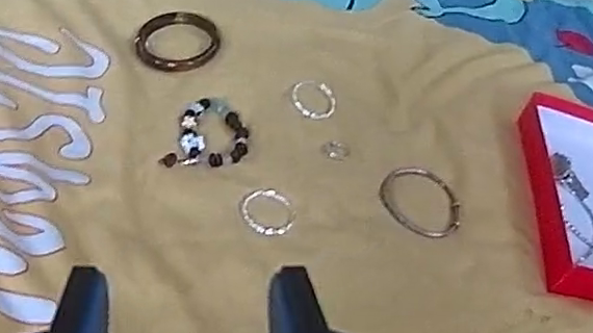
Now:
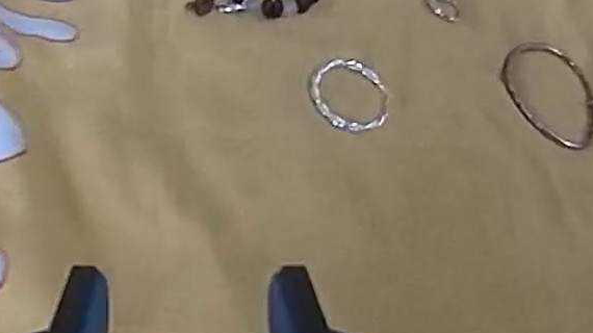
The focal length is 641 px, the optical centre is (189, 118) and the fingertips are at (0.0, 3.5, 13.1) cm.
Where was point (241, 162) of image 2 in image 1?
[198, 255]
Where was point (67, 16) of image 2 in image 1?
[82, 168]
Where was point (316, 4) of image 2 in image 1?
[245, 156]
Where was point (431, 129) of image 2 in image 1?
[324, 231]
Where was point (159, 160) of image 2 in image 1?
[147, 255]
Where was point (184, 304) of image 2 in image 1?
out of view
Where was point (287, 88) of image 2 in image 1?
[225, 210]
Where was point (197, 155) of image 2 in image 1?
[169, 253]
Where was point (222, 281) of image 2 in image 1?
[189, 322]
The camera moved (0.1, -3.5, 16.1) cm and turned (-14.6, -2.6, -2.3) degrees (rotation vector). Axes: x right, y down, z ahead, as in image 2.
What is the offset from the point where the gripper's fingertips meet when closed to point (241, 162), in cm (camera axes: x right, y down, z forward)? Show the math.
In image 1: (198, 255)
Lens distortion: small
Without the rotation = (198, 255) rotated by (14.6, 2.6, 2.3) degrees = (225, 91)
Disparity in y = 91 - 162 = -71 px
Pixels from centre = 91 - 118 = -27 px
Depth = (focal length × move down - pixels from centre × move ahead) / disparity = (641 × (-3.5) - (-27) × 16.1) / (-71) = (-2243.5 - (-434.7)) / (-71) = -1808.8 / (-71) = 25.5 cm
Right of the camera = (x - centre x) × depth / focal length = (241 - 189) × 25.5 / 641 = 2.1 cm
Down from the camera = (y - centre y) × depth / focal length = (162 - 118) × 25.5 / 641 = 1.8 cm
Offset = (right, down, depth) - fingertips = (2.1, 1.8, 25.5) - (0.0, 3.5, 13.1) = (2.1, -1.7, 12.4) cm
Between the fingers? no
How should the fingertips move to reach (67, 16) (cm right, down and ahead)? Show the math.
In image 1: (82, 168)
Lens distortion: small
Without the rotation = (82, 168) rotated by (14.6, 2.6, 2.3) degrees = (112, 0)
Disparity in x = 112 - 67 = 45 px
Pixels from centre = 112 - 189 = -77 px
Depth = (focal length × move right - pixels from centre × move ahead) / disparity = (641 × 0.1 - (-77) × 16.1) / 45 = (64.1 - (-1239.7)) / 45 = 1303.8 / 45 = 29.0 cm
Right of the camera = (x - centre x) × depth / focal length = (67 - 189) × 29.0 / 641 = -5.5 cm
Down from the camera = (y - centre y) × depth / focal length = (16 - 118) × 29.0 / 641 = -4.6 cm
Offset = (right, down, depth) - fingertips = (-5.5, -4.6, 29.0) - (0.0, 3.5, 13.1) = (-5.5, -8.1, 15.9) cm
Between the fingers? no
